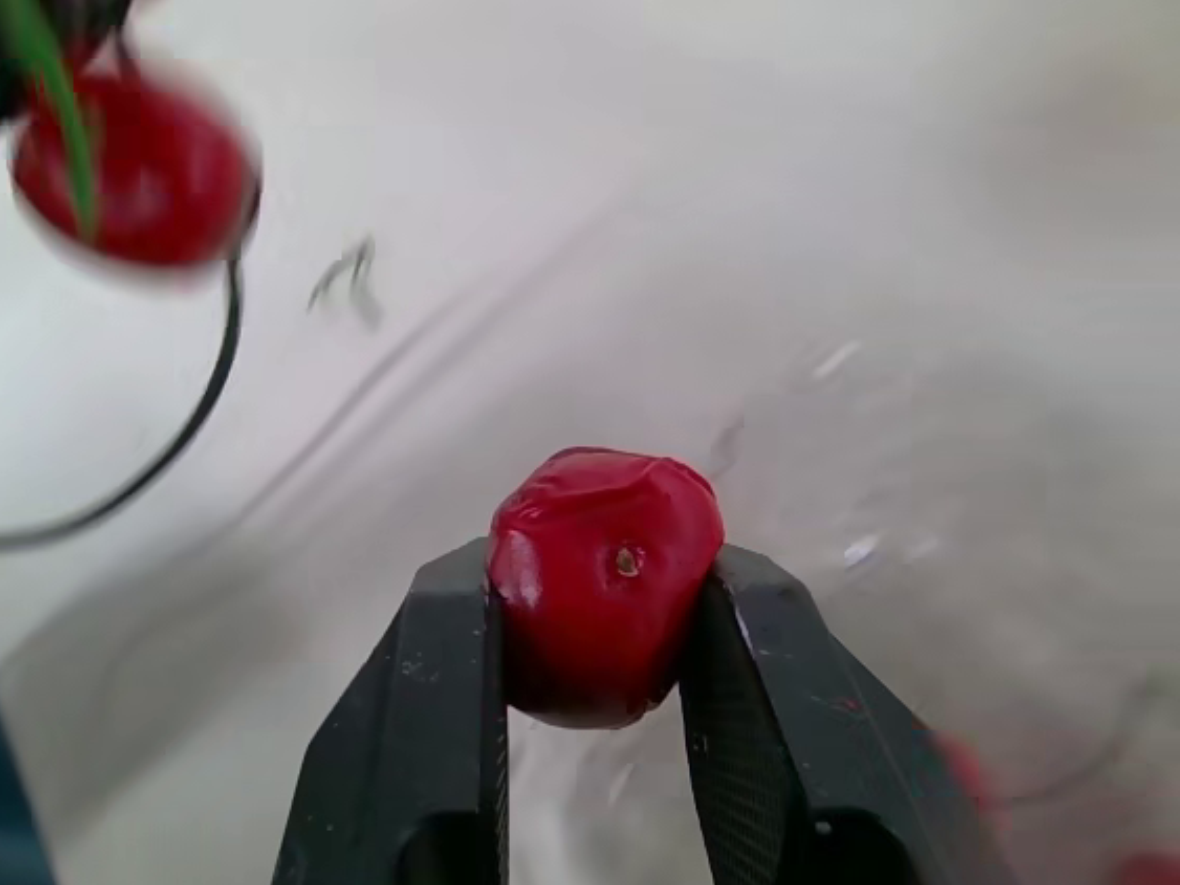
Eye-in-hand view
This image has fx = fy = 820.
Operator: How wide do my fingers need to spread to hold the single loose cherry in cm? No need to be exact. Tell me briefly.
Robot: roughly 2 cm
